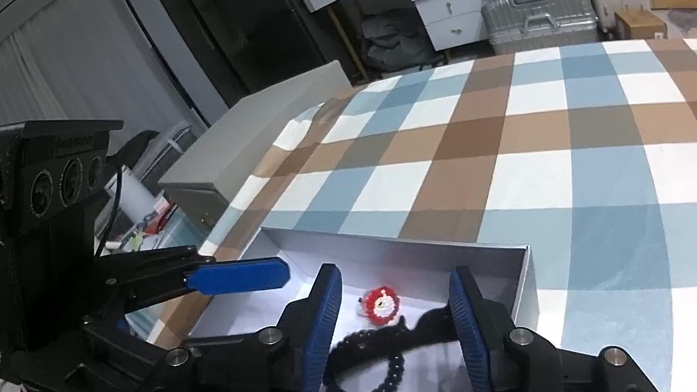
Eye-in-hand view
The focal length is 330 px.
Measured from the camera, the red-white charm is 187 mm away.
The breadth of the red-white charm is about 24 mm.
